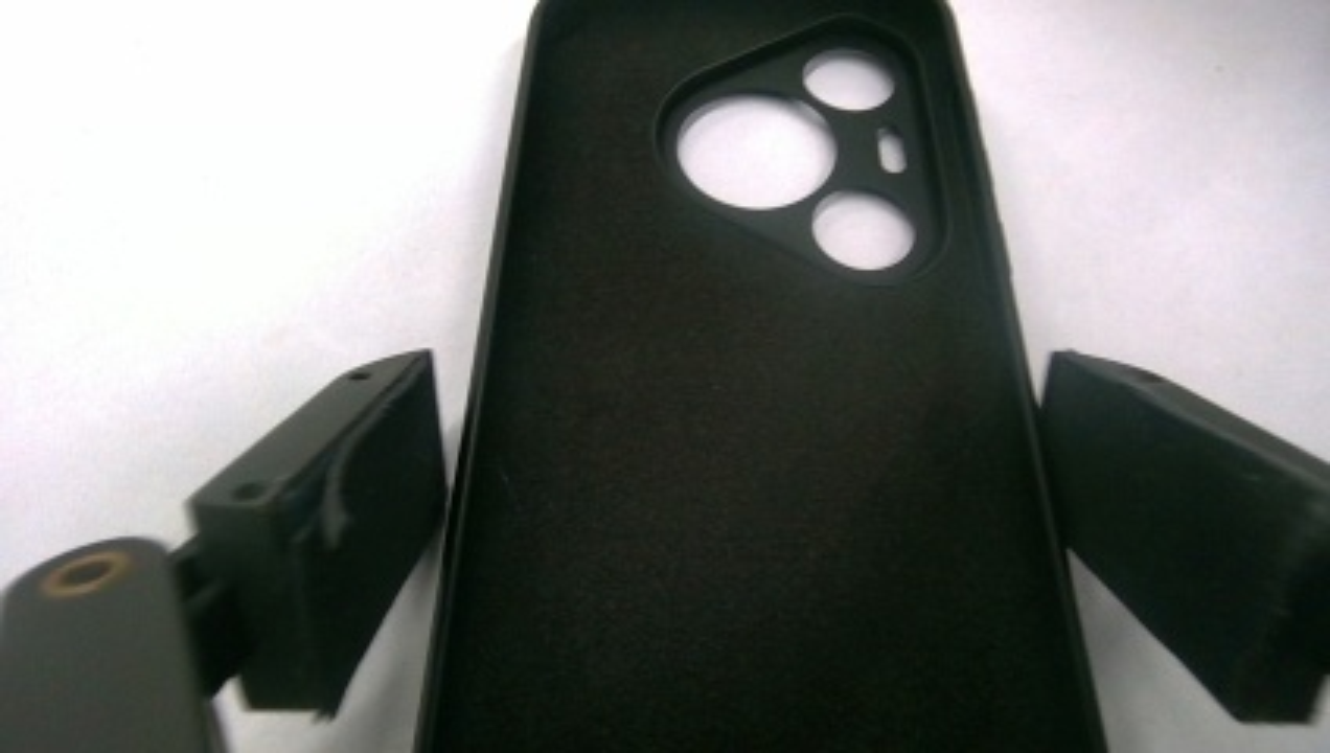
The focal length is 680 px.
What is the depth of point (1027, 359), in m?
0.102
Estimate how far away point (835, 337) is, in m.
0.098
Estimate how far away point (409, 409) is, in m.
0.080
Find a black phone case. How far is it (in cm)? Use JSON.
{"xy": [754, 553], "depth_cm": 8.5}
